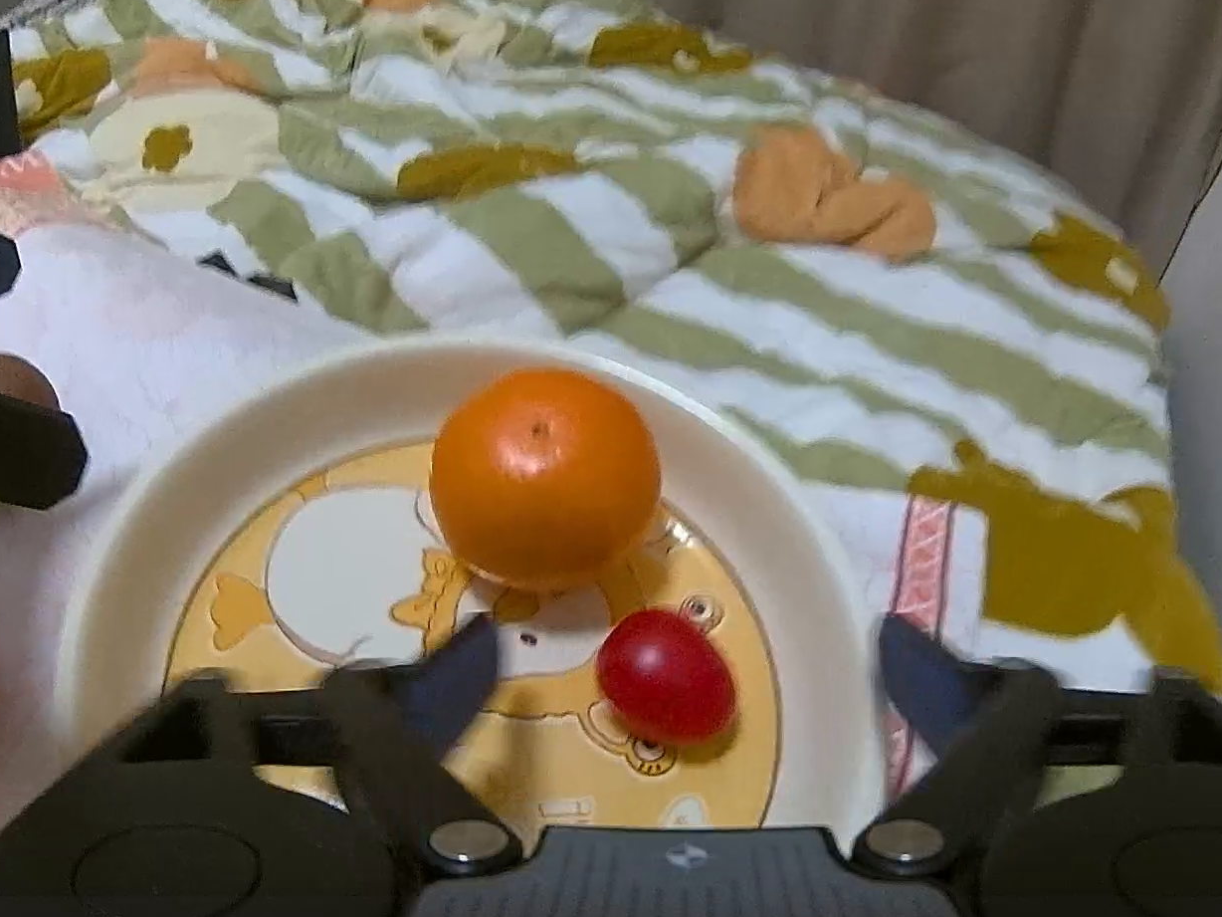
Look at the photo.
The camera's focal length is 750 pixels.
[request] Looking at the red fruit at pixel 665,679, how wide is it, in m?
[reply] ~0.03 metres
[request] I'd like the distance from the camera to the cream plate. [m]
[reply] ~0.19 metres
